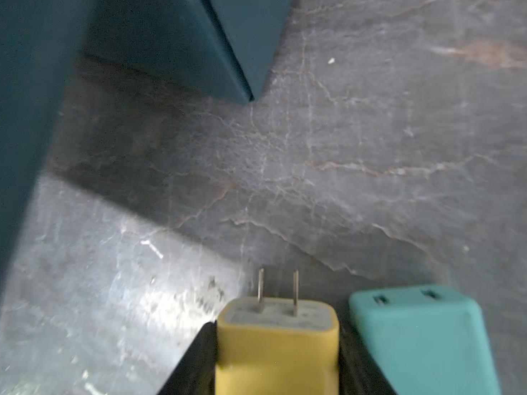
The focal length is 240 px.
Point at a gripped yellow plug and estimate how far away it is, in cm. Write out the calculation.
Location: (276, 359)
Edges: (217, 341), (338, 341)
Size in the image = 338 - 217 = 121 px
Physical size ≈ 3.9 cm
Distance from the camera = focal length · physical size / size in the image = 240 · 3.9 / 121 = 7.7 cm
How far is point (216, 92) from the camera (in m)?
0.112
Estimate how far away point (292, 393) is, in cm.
7.5
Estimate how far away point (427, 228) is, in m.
0.104
